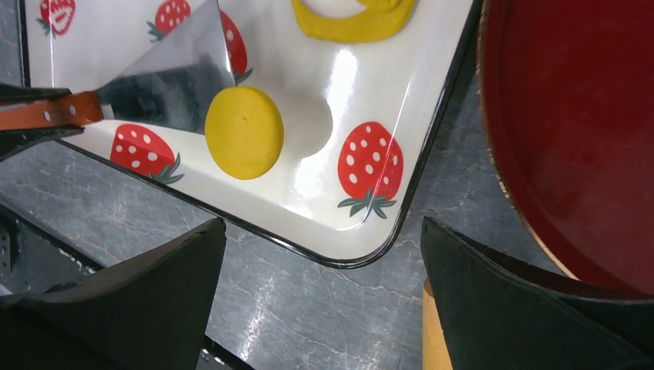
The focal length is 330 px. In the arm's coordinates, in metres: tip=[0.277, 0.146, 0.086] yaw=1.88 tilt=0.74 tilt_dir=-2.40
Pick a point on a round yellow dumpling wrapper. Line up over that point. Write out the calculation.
Round yellow dumpling wrapper: at (244, 127)
Spot straight below the gripper: (364, 188)
Offset right in the picture ≈ -0.059 m
Offset up in the picture ≈ 0.041 m
Picture right, in the arm's axes = (cos(yaw), sin(yaw)) = (cos(1.88), sin(1.88)) = (-0.304, 0.953)
Picture up, in the arm's axes = (-sin(yaw), cos(yaw)) = (-0.953, -0.304)
Move = offset right × picture right + offset up × picture up = -0.059 × (-0.304, 0.953) + 0.041 × (-0.953, -0.304) = (-0.021, -0.069) m
New position = tip + move = (0.277, 0.146) + (-0.021, -0.069) = (0.256, 0.077) m
Distance to move = √((-0.021)² + (-0.069)²) = 0.072 m
Lined up already (within 0.02 m)? 0.072 ≥ 0.02, so no
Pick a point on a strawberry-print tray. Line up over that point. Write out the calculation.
Strawberry-print tray: at (325, 204)
Spot straight below the gripper: (364, 188)
Offset right in the picture ≈ -0.028 m
Offset up in the picture ≈ -0.014 m
Picture right, in the arm's axes = (cos(yaw), sin(yaw)) = (cos(1.88), sin(1.88)) = (-0.304, 0.953)
Picture up, in the arm's axes = (-sin(yaw), cos(yaw)) = (-0.953, -0.304)
Move = offset right × picture right + offset up × picture up = -0.028 × (-0.304, 0.953) + (-0.014) × (-0.953, -0.304) = (0.022, -0.022) m
New position = tip + move = (0.277, 0.146) + (0.022, -0.022) = (0.299, 0.124) m
Distance to move = √(0.022² + (-0.022)²) = 0.031 m
Lined up already (within 0.02 m)? 0.031 ≥ 0.02, so no
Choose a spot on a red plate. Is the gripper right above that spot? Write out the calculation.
Red plate: at (566, 53)
Spot straight below the gripper: (364, 188)
Offset right in the picture ≈ 0.101 m
Offset up in the picture ≈ 0.077 m
Picture right, in the arm's axes = (cos(yaw), sin(yaw)) = (cos(1.88), sin(1.88)) = (-0.304, 0.953)
Picture up, in the arm's axes = (-sin(yaw), cos(yaw)) = (-0.953, -0.304)
Move = offset right × picture right + offset up × picture up = 0.101 × (-0.304, 0.953) + 0.077 × (-0.953, -0.304) = (-0.104, 0.073) m
New position = tip + move = (0.277, 0.146) + (-0.104, 0.073) = (0.173, 0.219) m
Distance to move = √((-0.104)² + 0.073²) = 0.127 m
Lined up (within 0.02 m)? 0.127 ≥ 0.02, so no
